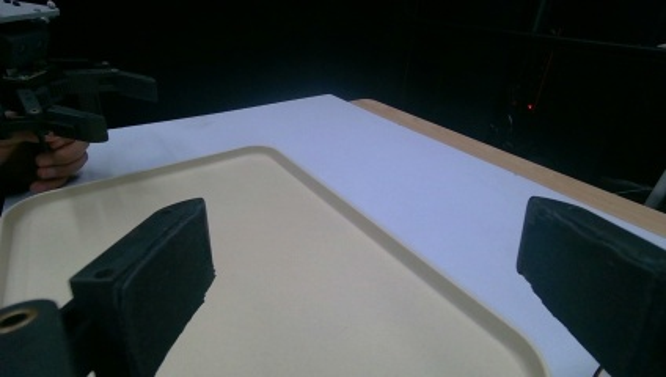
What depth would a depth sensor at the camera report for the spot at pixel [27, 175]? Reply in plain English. Maybe 34.8 cm.
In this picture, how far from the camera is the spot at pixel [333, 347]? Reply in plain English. Its depth is about 21.1 cm.
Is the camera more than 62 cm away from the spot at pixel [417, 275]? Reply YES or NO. NO.
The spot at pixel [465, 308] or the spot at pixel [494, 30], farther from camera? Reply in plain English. The spot at pixel [494, 30].
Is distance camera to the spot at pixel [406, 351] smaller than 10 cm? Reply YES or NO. NO.
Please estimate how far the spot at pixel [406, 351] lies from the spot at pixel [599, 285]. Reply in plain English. Somewhere around 16.7 cm.
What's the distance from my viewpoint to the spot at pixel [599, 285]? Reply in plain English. It's roughly 6.6 cm from the lens.
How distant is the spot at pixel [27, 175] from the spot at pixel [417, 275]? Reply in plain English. About 39.7 cm apart.
